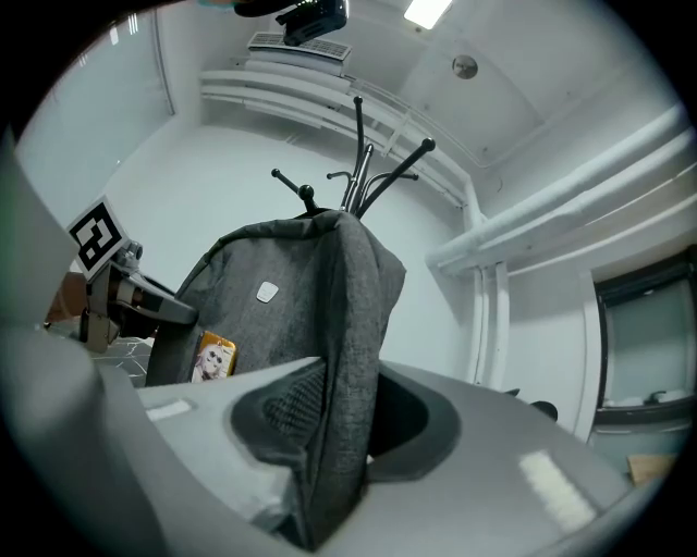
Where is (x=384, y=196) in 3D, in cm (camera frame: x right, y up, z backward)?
(32.2, 72.8, -139.5)

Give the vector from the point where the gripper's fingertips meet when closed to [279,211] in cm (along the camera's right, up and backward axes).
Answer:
(-47.3, 49.4, -92.2)

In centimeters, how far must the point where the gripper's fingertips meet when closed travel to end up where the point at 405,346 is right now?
114.0

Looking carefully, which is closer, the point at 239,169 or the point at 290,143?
the point at 239,169

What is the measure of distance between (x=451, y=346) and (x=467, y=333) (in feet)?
0.879

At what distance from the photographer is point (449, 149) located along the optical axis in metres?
1.259

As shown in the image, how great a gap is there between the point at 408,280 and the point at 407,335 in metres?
0.421

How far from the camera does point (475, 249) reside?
3.350ft

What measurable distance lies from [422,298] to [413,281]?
0.512 feet

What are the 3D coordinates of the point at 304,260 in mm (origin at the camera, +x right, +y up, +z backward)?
(-46, 16, -163)

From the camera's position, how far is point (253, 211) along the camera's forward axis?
96.9cm

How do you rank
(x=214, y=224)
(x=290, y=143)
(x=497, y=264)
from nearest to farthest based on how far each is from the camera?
(x=214, y=224), (x=497, y=264), (x=290, y=143)

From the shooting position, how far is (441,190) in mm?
1362

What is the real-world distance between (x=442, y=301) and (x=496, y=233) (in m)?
0.703

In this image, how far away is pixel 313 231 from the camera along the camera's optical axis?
0.168m

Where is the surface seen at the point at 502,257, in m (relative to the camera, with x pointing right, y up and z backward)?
(1.092, 0.134, -0.918)

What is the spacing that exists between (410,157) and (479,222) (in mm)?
1127

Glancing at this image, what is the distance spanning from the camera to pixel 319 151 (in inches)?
51.03

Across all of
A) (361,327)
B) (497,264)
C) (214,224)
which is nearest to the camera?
(361,327)

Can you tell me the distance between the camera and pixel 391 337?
3.484 feet

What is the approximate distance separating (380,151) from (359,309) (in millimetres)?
1595

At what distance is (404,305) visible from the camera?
116.4 cm

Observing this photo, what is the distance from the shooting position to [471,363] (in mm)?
902

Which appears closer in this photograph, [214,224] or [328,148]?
[214,224]

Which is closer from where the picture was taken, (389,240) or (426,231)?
(389,240)

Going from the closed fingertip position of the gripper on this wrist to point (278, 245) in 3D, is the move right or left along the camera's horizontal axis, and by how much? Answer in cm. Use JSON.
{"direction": "left", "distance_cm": 7.7}

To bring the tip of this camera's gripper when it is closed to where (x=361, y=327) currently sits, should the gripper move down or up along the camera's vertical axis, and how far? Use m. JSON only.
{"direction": "up", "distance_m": 0.021}
